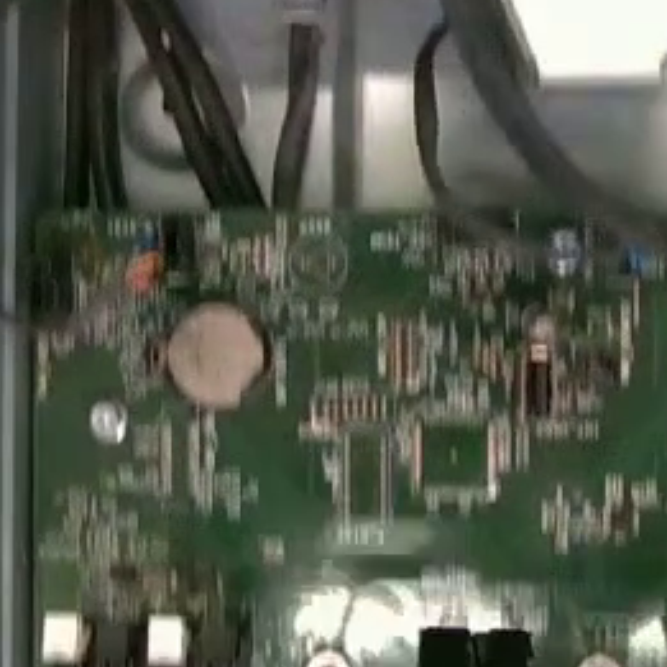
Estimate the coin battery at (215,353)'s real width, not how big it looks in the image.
2.0 cm
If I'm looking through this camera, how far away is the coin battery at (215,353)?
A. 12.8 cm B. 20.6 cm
B
